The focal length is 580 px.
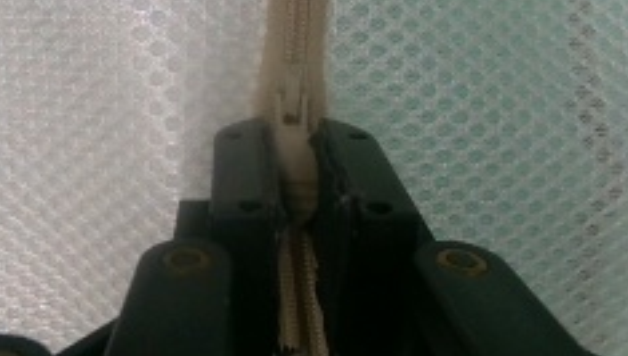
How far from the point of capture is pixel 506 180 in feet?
0.458

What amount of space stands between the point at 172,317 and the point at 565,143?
0.108 m

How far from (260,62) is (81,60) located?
0.042 metres

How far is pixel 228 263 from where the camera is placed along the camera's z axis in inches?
2.82

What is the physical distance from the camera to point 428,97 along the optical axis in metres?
0.133

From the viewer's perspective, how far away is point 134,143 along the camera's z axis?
12.6 centimetres

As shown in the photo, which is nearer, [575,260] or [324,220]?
[324,220]

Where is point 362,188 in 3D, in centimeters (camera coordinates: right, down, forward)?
(0.6, 0.1, 8.2)

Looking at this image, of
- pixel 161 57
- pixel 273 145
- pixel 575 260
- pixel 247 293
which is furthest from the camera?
pixel 575 260

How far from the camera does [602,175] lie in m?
0.142

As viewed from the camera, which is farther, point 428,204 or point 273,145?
point 428,204

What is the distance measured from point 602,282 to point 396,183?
0.086 meters

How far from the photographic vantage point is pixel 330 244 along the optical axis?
0.087 m

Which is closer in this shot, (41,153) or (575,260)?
(41,153)

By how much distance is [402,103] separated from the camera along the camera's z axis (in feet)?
0.435

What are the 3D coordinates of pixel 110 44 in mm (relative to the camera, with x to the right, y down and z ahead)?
(-44, -29, 121)

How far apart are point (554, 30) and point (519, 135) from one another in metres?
0.024

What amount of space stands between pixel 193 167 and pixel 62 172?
3.0cm

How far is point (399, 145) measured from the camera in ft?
0.442

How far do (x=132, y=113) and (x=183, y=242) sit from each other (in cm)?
6.0

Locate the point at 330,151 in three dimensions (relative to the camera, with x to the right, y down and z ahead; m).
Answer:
(0.002, -0.004, 0.094)

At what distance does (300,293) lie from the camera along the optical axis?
0.329 ft

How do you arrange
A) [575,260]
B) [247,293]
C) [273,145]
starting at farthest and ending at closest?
[575,260] → [273,145] → [247,293]
